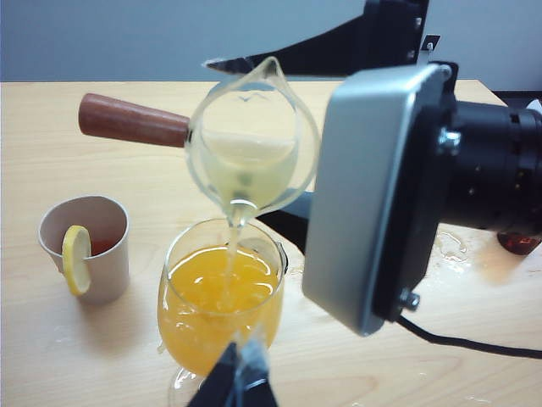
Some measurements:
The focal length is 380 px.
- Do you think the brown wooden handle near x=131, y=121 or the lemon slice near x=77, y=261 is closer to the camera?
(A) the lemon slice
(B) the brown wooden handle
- B
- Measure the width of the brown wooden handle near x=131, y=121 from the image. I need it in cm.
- 1.6 cm
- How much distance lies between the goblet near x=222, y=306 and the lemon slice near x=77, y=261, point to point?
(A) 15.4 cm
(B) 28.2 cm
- A
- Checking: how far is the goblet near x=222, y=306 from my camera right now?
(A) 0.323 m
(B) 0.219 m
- B
